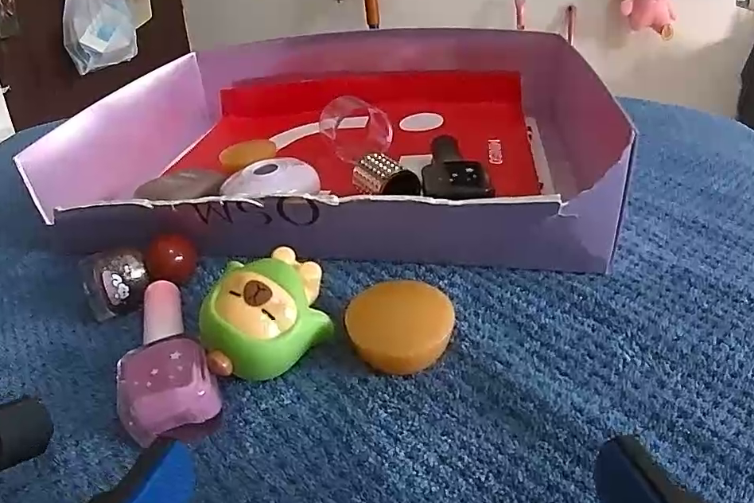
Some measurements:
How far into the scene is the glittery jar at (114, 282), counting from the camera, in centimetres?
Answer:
19.4 centimetres
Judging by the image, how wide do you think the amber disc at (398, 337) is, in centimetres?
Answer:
3.7 centimetres
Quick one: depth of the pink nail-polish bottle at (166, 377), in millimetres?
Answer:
150 millimetres
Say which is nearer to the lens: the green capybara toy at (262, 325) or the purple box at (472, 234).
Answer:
the green capybara toy
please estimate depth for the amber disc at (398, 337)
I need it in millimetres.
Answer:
162 millimetres
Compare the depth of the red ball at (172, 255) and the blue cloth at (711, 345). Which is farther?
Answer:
the red ball
